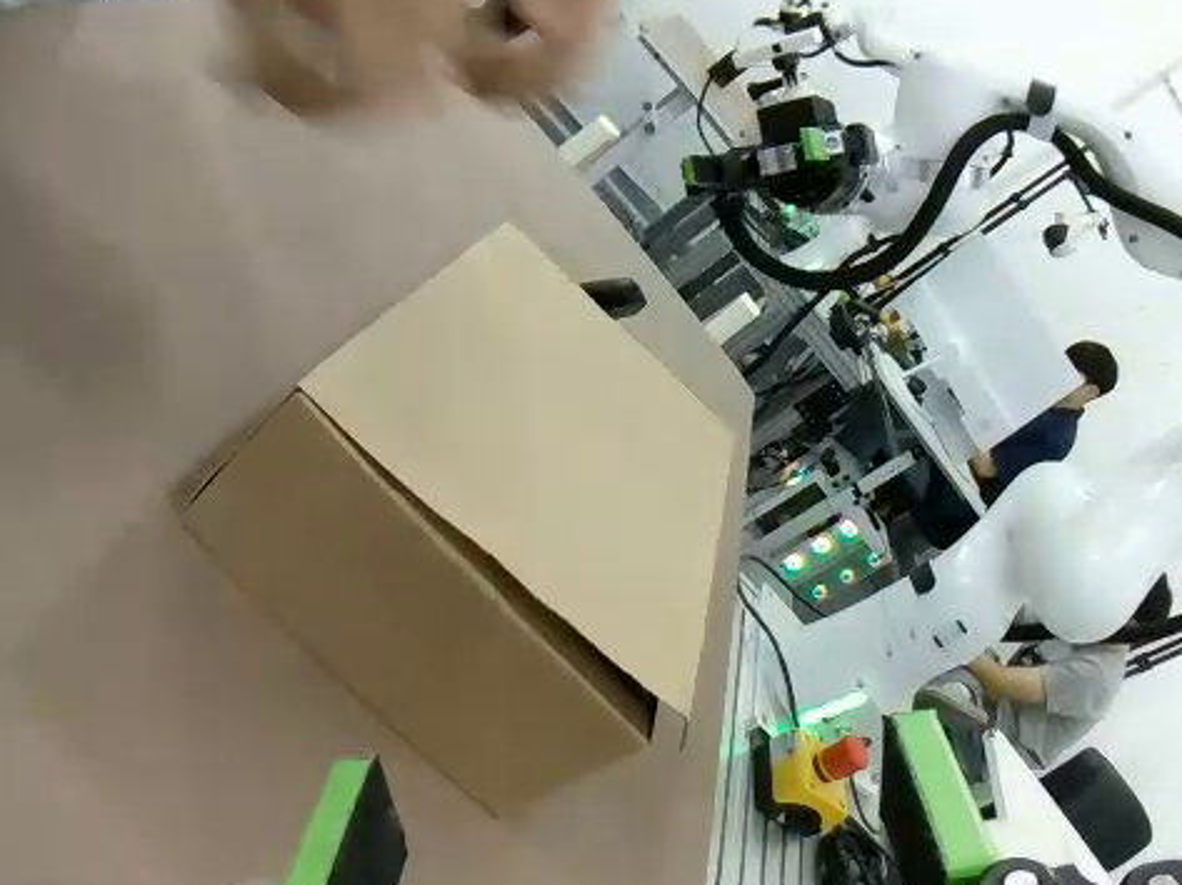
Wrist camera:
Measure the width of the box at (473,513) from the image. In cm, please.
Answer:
18 cm
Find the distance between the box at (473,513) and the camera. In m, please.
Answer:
0.31 m
